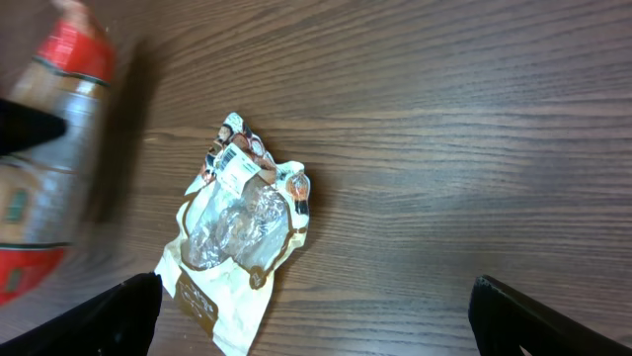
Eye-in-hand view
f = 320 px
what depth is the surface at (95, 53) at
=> About 33.3cm
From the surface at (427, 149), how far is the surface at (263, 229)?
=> About 16.2cm
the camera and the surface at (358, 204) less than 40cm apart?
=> Yep
